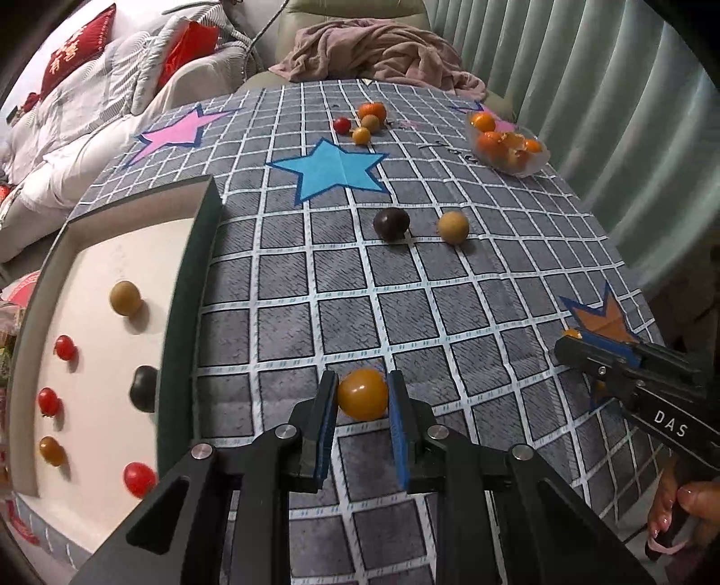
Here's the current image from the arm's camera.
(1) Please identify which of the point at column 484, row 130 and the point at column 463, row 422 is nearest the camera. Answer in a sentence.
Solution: That would be the point at column 463, row 422.
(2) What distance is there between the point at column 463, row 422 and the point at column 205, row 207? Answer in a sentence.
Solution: I'd say 23.2 centimeters.
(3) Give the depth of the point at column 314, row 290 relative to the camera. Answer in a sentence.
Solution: It's 18.1 centimeters away.
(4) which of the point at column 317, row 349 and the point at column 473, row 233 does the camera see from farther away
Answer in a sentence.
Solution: It would be the point at column 473, row 233.
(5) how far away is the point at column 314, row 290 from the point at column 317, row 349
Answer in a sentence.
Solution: They're about 4.2 centimeters apart.
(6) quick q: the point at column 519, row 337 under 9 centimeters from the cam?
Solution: no
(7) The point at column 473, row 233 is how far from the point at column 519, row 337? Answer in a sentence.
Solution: That's roughly 10.0 centimeters.
